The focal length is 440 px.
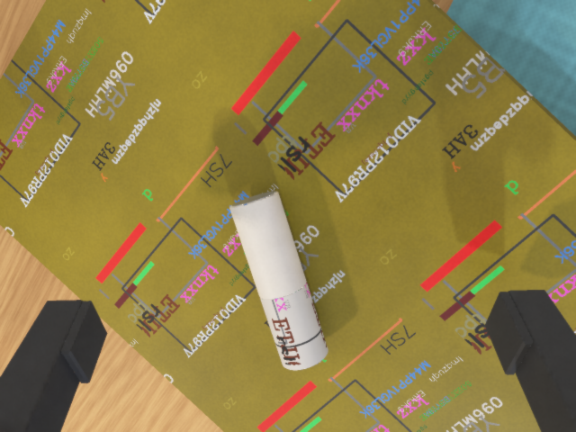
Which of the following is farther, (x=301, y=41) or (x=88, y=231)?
(x=88, y=231)

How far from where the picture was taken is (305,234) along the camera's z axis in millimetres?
129

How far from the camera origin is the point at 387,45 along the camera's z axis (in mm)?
113

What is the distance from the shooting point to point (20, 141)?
14.1 centimetres

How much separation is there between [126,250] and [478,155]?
11.0 centimetres

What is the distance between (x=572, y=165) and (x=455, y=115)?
0.032m

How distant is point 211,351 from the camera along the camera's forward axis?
14.5 centimetres

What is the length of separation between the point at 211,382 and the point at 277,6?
0.389 ft

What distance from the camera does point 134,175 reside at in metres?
0.136

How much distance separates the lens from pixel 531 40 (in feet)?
0.391

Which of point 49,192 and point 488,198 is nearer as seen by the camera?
point 488,198

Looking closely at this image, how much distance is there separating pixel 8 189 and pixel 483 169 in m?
0.148

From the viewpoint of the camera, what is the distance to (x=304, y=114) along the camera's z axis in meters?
0.122

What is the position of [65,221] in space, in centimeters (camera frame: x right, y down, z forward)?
(-7.4, 0.2, 14.5)

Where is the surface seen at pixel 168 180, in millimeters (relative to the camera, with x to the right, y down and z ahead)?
(-37, -11, 134)

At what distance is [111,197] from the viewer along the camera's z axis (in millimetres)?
139
